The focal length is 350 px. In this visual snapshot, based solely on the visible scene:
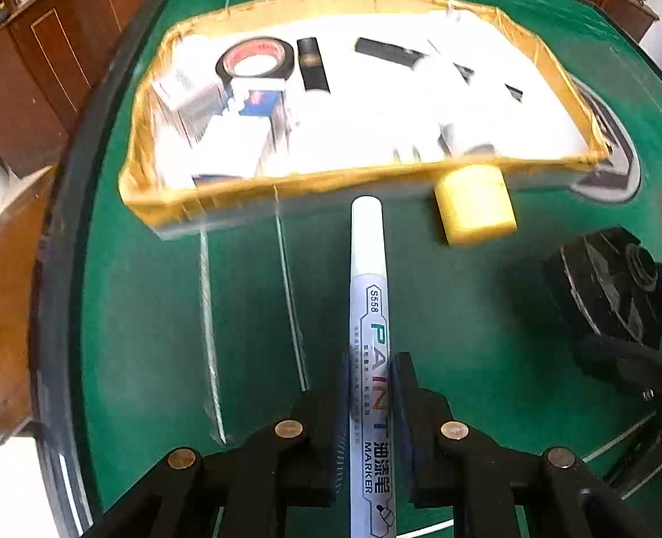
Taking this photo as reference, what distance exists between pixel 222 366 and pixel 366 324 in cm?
8.5

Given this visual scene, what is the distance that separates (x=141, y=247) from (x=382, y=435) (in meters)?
0.166

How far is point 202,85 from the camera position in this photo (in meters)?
0.168

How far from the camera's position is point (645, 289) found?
10.7 centimetres

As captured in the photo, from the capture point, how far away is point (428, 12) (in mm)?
238

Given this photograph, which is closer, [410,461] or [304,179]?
[410,461]

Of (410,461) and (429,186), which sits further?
(429,186)

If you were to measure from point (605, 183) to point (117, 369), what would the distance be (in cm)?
36.9

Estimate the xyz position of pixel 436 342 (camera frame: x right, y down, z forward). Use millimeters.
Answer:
(53, 38, 170)

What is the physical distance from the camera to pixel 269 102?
179mm

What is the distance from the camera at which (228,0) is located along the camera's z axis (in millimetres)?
304

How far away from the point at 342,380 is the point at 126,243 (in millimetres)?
160

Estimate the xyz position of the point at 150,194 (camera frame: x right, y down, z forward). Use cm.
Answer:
(-8.5, -3.4, 14.6)

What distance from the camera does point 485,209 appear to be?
0.158 m

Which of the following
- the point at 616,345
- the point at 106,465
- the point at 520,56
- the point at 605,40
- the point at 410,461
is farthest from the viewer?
the point at 605,40

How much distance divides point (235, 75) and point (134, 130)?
0.092 meters

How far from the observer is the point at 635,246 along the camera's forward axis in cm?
11.3

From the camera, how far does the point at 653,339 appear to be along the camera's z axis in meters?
0.102

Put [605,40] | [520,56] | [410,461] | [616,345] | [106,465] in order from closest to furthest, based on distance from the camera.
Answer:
[410,461], [616,345], [106,465], [520,56], [605,40]

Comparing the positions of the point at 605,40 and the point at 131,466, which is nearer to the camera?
the point at 131,466

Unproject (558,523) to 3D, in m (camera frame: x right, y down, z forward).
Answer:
(0.042, 0.050, 0.044)

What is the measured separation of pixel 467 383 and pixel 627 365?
8.4 centimetres

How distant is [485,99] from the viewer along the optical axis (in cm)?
19.5
